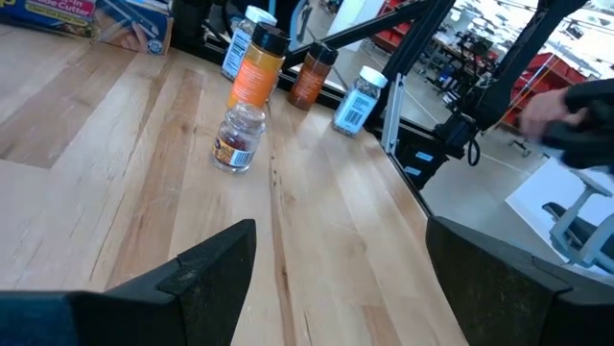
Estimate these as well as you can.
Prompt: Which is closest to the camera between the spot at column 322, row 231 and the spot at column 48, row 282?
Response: The spot at column 48, row 282

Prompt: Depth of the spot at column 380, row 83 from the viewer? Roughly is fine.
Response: 48 cm

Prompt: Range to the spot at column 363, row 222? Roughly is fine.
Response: 35 cm

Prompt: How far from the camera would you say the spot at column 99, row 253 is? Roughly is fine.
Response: 19 cm

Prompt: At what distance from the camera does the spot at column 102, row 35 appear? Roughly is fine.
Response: 38 cm

